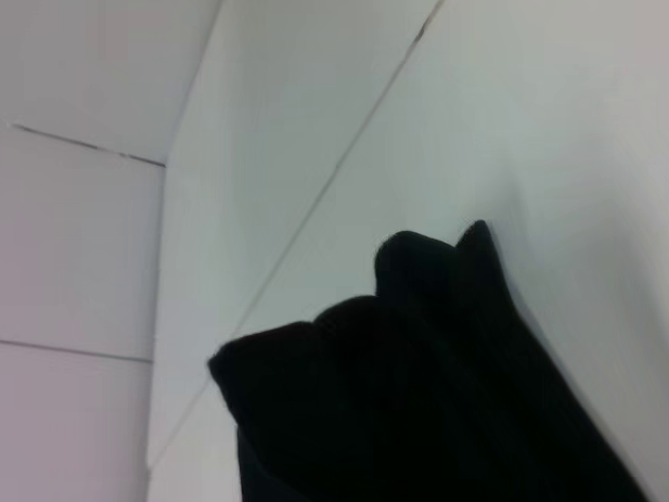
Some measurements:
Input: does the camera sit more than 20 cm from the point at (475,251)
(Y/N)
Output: Y.
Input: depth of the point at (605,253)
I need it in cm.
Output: 22.7
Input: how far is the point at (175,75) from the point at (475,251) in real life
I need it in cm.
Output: 93.9
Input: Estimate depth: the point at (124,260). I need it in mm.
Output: 1098
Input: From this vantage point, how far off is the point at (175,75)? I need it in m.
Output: 1.115
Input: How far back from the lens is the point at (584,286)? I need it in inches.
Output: 9.2
